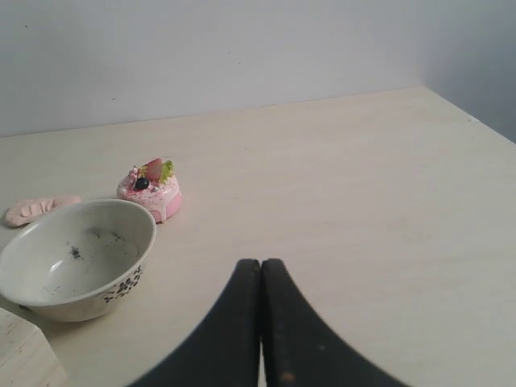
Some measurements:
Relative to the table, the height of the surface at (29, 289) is 2.6 centimetres.
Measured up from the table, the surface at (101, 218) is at 3.9 centimetres.
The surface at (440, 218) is 0.0 centimetres above the table.
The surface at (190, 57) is 9.6 centimetres above the table.
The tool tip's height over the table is 17.6 centimetres.
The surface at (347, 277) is 0.0 centimetres above the table.
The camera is 26.9 centimetres above the table.
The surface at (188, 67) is 8.1 centimetres above the table.
